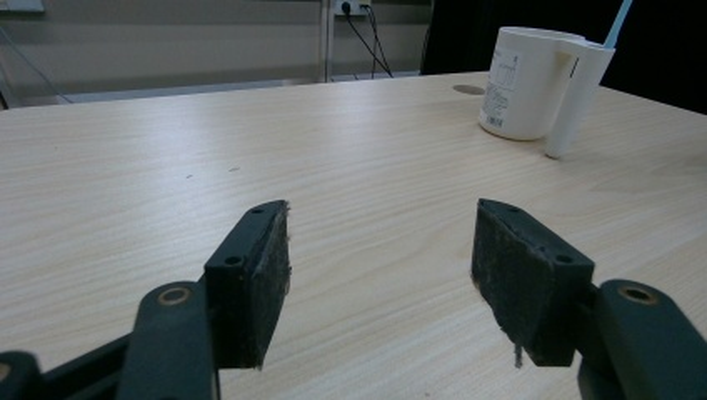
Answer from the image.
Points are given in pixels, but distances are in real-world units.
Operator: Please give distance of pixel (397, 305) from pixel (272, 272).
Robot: approximately 10.7 cm
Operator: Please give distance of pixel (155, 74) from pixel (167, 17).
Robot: approximately 20.1 cm
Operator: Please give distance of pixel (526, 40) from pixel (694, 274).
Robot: approximately 21.7 cm
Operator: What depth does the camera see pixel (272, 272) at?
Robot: approximately 8.5 cm
